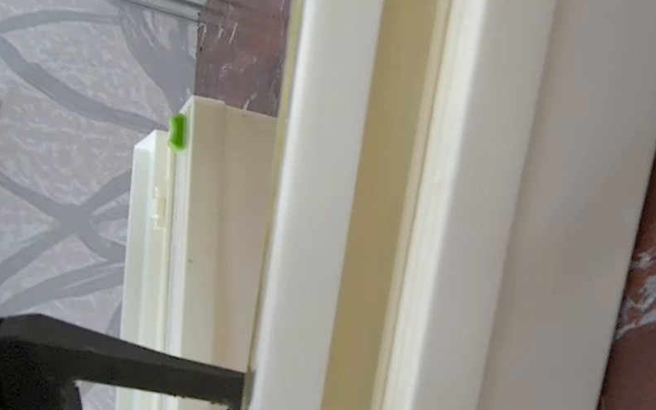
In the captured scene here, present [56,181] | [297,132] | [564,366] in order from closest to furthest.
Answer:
1. [297,132]
2. [564,366]
3. [56,181]

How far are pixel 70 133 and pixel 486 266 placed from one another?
2.539ft

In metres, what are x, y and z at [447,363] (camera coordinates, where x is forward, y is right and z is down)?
(0.132, 0.030, 0.037)

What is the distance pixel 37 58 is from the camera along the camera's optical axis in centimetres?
80.9

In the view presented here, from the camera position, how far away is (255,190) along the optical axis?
400 mm

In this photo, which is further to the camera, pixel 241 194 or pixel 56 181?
pixel 56 181

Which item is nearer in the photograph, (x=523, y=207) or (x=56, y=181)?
(x=523, y=207)

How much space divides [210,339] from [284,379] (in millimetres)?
247

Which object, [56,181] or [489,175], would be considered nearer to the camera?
[489,175]

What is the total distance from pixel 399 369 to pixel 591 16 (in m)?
0.097

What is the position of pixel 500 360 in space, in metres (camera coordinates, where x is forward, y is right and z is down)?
(0.141, 0.046, 0.039)

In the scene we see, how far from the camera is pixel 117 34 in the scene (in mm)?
844

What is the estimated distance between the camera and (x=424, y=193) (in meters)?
0.133

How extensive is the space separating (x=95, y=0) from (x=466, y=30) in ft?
2.637

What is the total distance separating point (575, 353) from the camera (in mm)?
151

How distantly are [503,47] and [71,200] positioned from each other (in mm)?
770

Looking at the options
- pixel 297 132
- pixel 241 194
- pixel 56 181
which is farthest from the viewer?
pixel 56 181

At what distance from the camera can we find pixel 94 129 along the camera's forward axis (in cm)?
82.6

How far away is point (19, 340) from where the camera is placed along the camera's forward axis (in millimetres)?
186

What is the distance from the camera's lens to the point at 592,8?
13.5 cm

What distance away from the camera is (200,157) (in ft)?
1.261

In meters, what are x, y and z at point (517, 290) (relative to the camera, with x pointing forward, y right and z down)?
(0.139, 0.050, 0.021)

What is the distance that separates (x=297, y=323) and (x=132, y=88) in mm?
765
